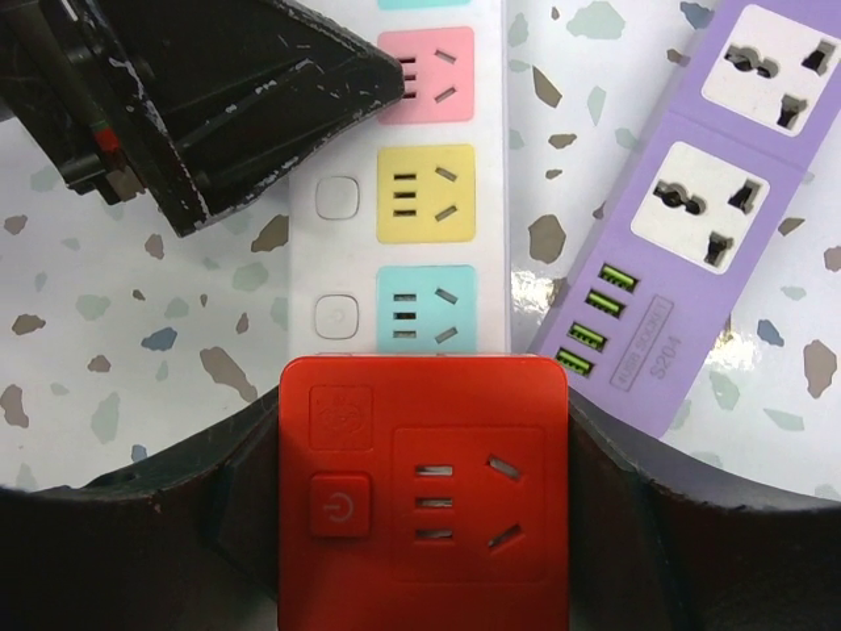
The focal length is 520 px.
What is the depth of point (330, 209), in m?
0.17
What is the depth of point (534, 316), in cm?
20.2
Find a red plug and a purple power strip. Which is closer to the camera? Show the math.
Red plug: pixel (425, 463), depth ≈ 9.8 cm
Purple power strip: pixel (635, 325), depth ≈ 16.8 cm
Comparison: 9.8 < 16.8
Answer: red plug
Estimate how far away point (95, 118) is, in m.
0.13
